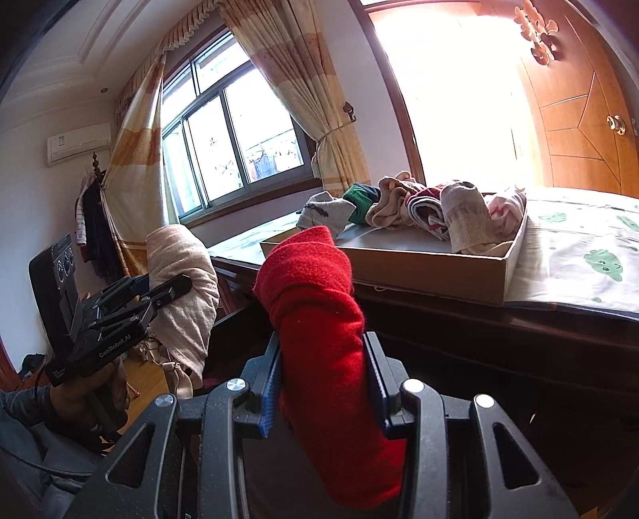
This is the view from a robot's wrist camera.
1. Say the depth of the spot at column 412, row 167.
113.5 cm, roughly.
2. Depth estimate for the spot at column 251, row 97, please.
The camera is 133.3 cm from the spot at column 251, row 97.
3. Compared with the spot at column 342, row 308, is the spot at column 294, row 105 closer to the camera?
No.
